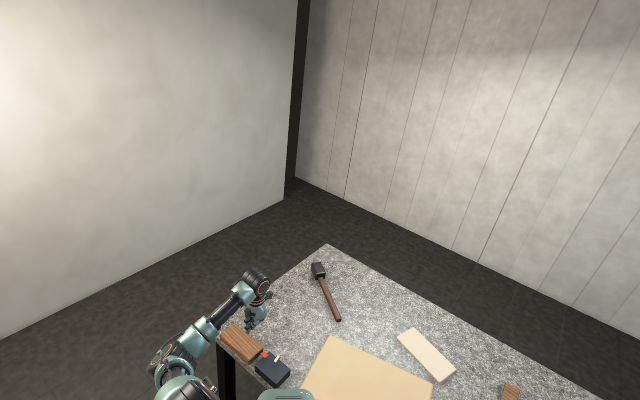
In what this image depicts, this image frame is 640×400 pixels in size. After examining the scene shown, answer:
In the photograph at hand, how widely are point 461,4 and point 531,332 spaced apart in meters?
2.756

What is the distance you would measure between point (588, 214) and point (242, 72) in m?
3.093

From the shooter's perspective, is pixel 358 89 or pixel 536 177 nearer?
pixel 536 177

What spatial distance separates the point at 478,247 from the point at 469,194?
1.864ft

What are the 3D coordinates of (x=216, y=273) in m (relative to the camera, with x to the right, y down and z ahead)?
(-0.893, 0.634, 2.932)

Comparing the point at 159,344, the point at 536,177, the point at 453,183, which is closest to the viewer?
the point at 159,344

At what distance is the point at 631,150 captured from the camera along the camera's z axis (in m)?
2.475

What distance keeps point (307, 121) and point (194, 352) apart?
3.582 meters

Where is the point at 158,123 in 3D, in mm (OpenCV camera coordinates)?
(-1175, -557, 2473)

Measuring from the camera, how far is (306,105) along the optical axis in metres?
4.148

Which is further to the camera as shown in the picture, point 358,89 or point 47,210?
point 358,89

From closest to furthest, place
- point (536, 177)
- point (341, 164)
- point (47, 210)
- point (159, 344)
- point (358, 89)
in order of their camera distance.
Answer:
point (47, 210), point (159, 344), point (536, 177), point (358, 89), point (341, 164)

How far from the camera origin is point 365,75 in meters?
3.542

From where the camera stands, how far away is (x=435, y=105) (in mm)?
3213

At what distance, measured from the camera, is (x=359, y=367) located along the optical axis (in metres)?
1.489

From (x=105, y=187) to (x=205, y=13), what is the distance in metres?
1.414

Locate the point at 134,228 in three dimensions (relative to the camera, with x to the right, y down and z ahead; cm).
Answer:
(-145.0, 22.3, 265.7)

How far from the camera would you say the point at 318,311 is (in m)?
1.765

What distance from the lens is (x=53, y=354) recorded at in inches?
84.95

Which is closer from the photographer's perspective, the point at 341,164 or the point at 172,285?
the point at 172,285

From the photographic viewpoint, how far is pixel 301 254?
10.765 feet

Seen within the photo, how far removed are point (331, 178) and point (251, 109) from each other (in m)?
1.510

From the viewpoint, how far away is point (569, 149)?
2698mm
